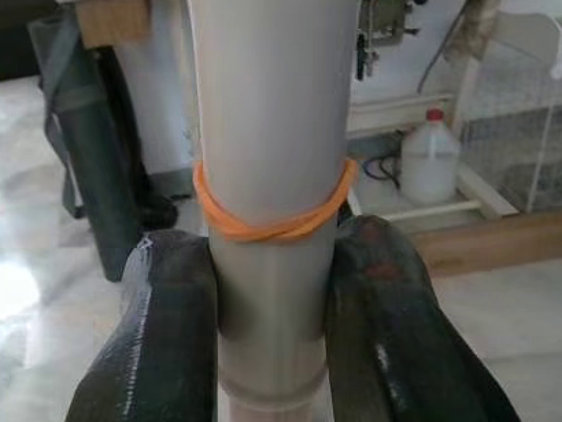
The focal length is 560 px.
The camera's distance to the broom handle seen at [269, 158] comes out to 0.072 meters.
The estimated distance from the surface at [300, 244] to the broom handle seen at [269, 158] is 0.015 meters.
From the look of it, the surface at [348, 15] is 0.069 meters from the camera.
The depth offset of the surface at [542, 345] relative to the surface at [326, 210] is 0.976 meters.
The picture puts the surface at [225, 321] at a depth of 0.095 meters.
